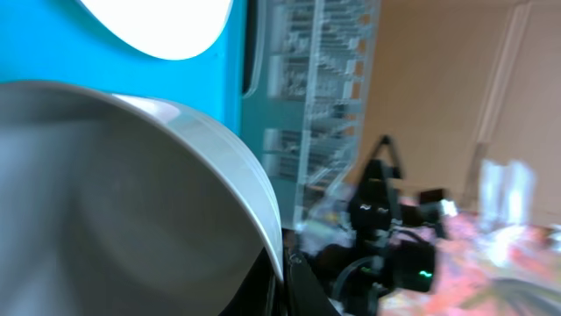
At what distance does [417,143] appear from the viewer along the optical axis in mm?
894

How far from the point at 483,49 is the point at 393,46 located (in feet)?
0.772

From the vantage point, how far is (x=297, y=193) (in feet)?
1.160

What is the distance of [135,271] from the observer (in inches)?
5.34

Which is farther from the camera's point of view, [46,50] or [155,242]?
[46,50]

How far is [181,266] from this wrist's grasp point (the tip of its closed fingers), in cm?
7.1

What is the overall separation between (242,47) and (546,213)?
983 millimetres

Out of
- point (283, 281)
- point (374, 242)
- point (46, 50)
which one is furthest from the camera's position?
point (374, 242)

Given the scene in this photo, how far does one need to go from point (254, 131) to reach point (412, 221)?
249 mm

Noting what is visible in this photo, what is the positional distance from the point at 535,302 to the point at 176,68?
3.818 feet

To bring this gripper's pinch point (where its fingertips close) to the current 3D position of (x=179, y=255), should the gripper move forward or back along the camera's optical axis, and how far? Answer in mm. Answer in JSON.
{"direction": "forward", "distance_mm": 48}

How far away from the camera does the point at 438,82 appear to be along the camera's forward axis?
0.831 m

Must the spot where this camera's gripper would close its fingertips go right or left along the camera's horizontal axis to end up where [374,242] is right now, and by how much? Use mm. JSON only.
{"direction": "right", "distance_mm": 137}

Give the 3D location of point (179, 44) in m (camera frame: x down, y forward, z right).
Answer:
(-0.095, 0.234, -0.084)

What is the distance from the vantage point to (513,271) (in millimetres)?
880

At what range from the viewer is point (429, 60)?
2.709ft

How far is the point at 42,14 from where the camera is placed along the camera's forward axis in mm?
157

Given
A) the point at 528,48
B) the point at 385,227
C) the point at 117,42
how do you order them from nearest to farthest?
1. the point at 117,42
2. the point at 385,227
3. the point at 528,48

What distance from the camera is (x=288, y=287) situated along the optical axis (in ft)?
0.216

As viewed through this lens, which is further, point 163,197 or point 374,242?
point 374,242

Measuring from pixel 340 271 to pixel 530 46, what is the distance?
2.566ft

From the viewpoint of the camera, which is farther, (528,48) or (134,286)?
(528,48)

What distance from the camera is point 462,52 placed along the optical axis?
791 mm

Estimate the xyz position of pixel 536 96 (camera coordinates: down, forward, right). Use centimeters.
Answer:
(-16.8, 75.4, 68.3)

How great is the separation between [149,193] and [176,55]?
0.134 meters

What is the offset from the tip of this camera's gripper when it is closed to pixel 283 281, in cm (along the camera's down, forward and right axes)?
(-0.3, -2.3, 0.1)

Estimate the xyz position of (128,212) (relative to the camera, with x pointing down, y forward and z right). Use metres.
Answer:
(0.026, 0.136, -0.074)
